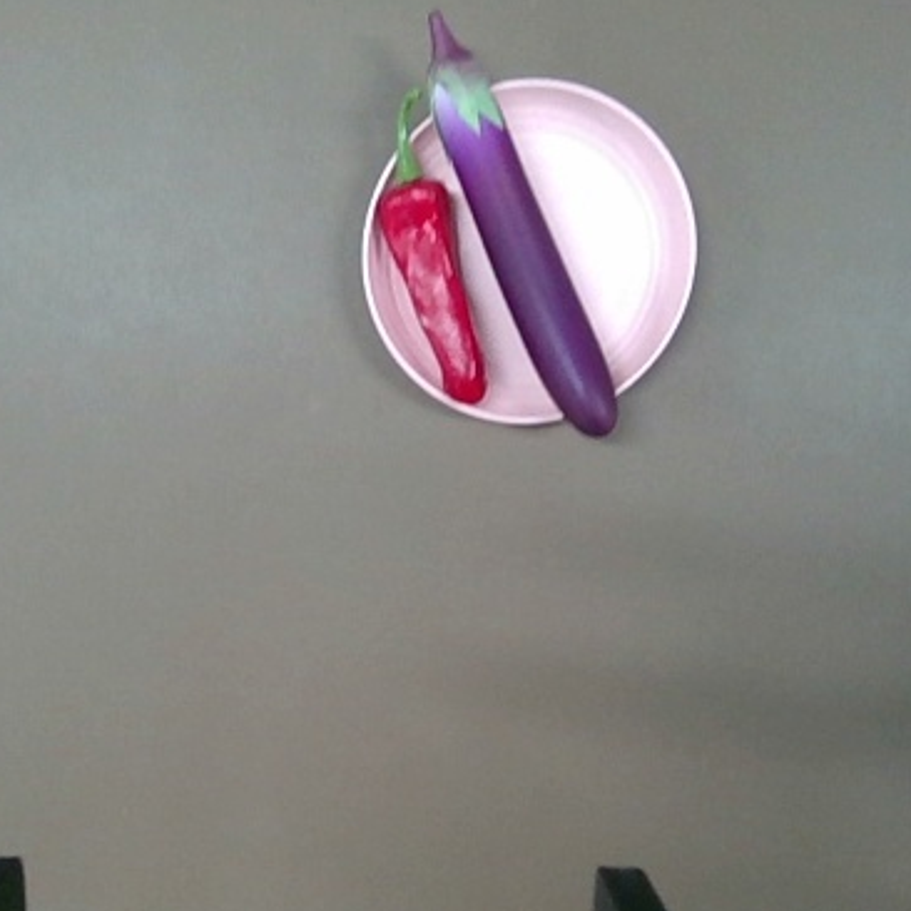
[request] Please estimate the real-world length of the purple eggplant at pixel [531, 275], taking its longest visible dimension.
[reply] 0.246 m
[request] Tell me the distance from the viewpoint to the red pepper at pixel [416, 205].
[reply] 0.562 m
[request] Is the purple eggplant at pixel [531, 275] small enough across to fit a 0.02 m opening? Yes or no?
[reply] no
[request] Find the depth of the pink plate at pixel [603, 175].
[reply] 0.583 m
